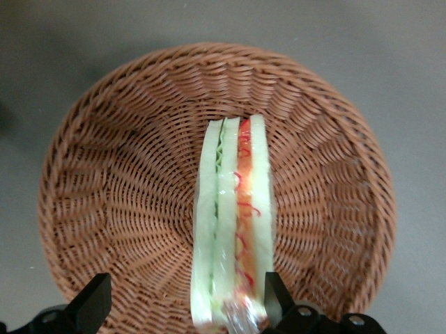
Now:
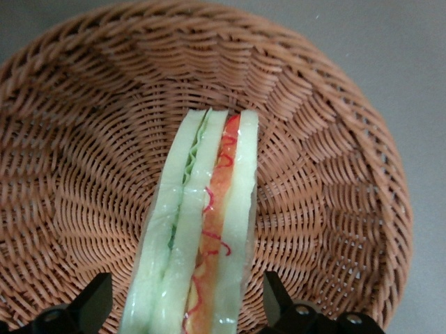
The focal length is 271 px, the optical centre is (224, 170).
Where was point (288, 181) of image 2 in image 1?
[293, 166]
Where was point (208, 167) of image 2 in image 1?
[233, 159]
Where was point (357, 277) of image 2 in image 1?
[360, 234]
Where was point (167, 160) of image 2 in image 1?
[201, 158]
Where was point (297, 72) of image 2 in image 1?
[288, 81]
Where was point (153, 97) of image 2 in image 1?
[179, 115]
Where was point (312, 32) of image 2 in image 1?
[294, 50]
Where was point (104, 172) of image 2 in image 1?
[145, 181]
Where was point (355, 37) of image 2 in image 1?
[327, 50]
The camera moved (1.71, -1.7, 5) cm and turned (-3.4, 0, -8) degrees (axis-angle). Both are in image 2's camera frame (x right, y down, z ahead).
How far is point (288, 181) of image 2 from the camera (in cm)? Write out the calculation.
Same point in image 1: (293, 166)
Lens distortion: small
Corrected for the turn = (293, 166) rotated by (3.4, 0, 8) degrees = (294, 160)
Shift in y = 160 − 181 = -21 px
Pixels from centre = 160 − 170 = -10 px
Depth = (focal length × move down − pixels from centre × move ahead) ÷ shift = (271 × (-1.7) − (-10) × 5) ÷ (-21) = (-460.7 − (-50)) ÷ (-21) = -410.7 ÷ (-21) = 19.6 cm
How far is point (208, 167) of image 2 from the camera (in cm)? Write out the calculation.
Same point in image 1: (233, 159)
Lens distortion: small
Corrected for the turn = (233, 159) rotated by (3.4, 0, 8) degrees = (236, 144)
Shift in x = 236 − 208 = 28 px
Pixels from centre = 236 − 224 = 12 px
Depth = (focal length × move right − pixels from centre × move ahead) ÷ shift = (271 × 1.71 − 12 × 5) ÷ 28 = (463.41 − 60) ÷ 28 = 403.41 ÷ 28 = 14.4 cm
